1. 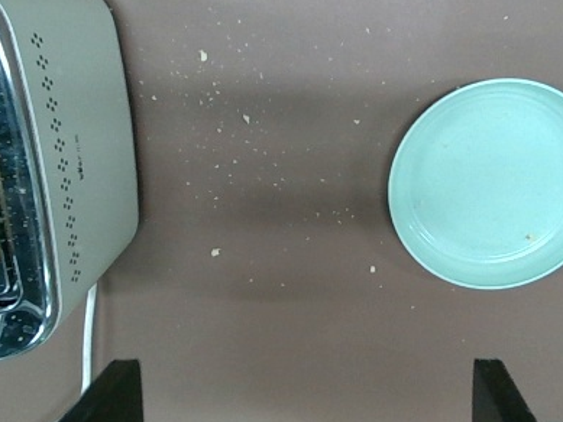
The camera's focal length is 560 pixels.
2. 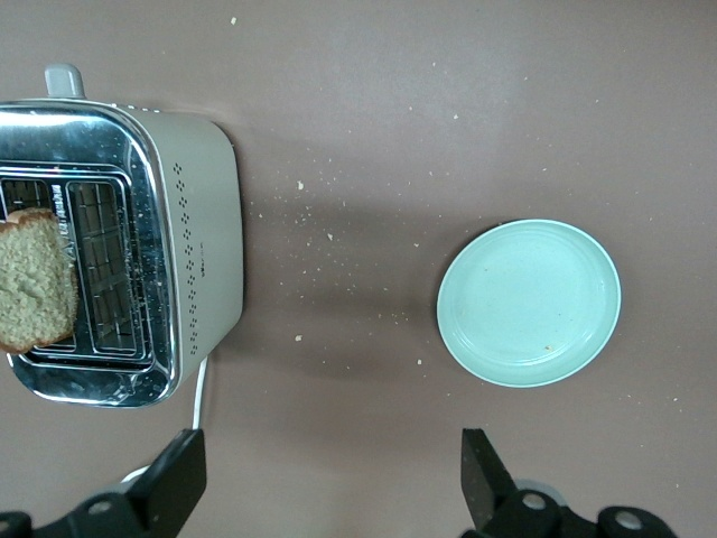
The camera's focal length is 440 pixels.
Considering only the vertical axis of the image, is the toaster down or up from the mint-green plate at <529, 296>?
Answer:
up
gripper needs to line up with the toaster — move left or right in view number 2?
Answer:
left
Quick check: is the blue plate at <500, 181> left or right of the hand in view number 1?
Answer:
right
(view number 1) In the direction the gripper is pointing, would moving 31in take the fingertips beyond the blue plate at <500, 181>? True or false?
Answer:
true
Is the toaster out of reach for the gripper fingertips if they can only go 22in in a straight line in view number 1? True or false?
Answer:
false
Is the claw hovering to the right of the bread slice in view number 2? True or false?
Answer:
true
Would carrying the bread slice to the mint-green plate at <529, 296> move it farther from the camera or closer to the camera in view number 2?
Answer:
farther
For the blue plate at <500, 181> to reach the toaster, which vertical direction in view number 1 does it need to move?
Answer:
up
